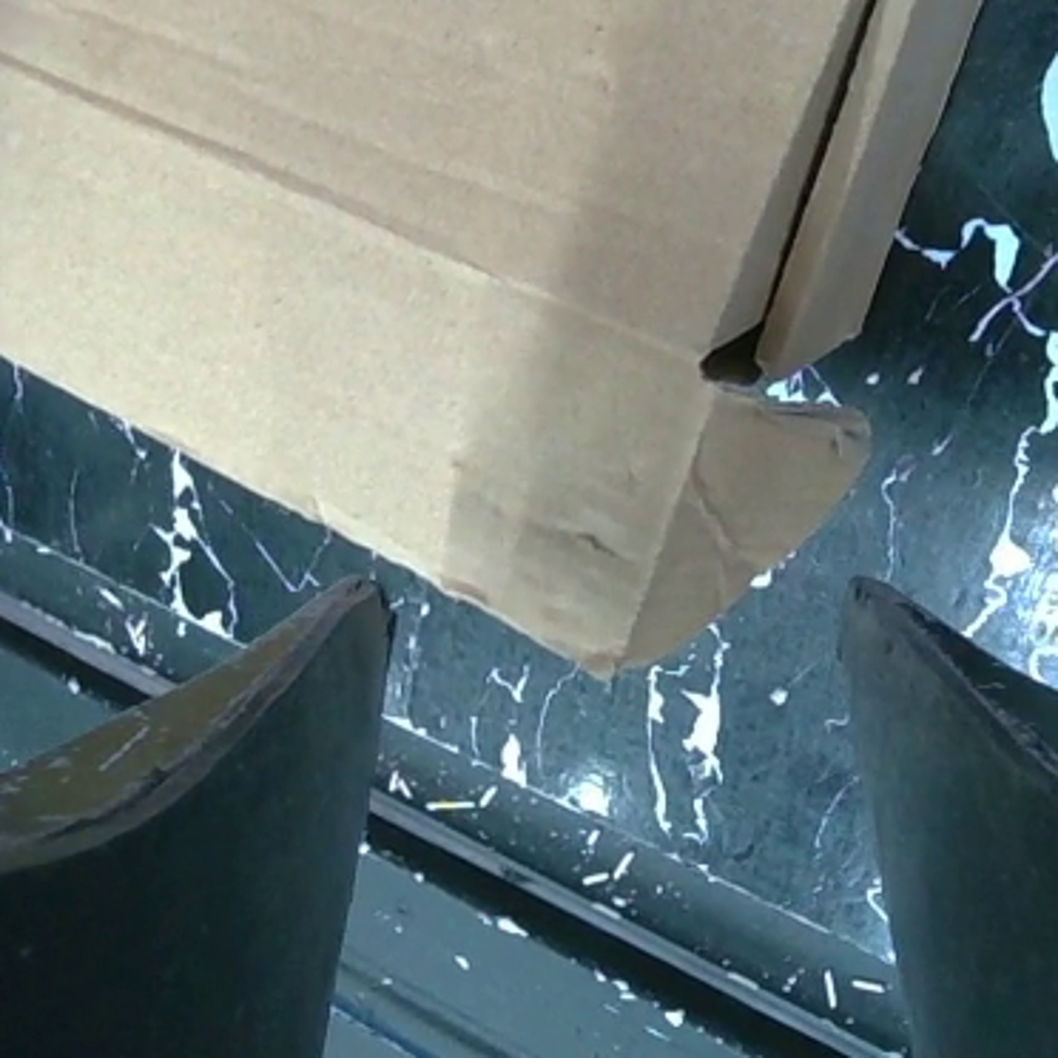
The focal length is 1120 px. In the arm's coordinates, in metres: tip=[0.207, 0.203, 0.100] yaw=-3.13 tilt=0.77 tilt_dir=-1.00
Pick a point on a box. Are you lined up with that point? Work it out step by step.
Box: at (388, 129)
Where the gripper would land if lowered vertically: (653, 587)
Gap right in the image ~ -0.045 m
Gap up in the image ~ 0.065 m
Image right, in the arm's axes = (cos(yaw), sin(yaw)) = (cos(-3.13), sin(-3.13)) = (-1.000, -0.012)
Image up, in the arm's axes = (-sin(yaw), cos(yaw)) = (0.012, -1.000)
Move = gap right * image right + gap up * image up = -0.045 * (-1.000, -0.012) + 0.065 * (0.012, -1.000) = (0.046, -0.064) m
New position = tip + move = (0.207, 0.203) + (0.046, -0.064) = (0.253, 0.139) m
Length of the move = sqrt(0.046**2 + (-0.064)**2) = 0.079 m
Lined up (within 0.02 m)? 0.079 >= 0.02, so no
